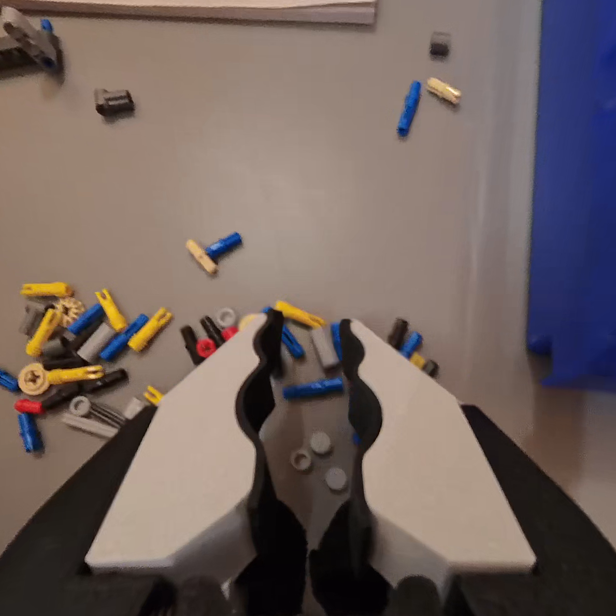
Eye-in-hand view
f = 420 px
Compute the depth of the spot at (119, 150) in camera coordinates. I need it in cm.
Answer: About 20.2 cm.
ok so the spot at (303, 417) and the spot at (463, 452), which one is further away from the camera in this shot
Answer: The spot at (303, 417).
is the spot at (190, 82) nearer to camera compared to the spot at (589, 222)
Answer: No.
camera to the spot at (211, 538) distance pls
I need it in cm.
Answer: About 6.2 cm.
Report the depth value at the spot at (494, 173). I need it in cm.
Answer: About 18.9 cm.
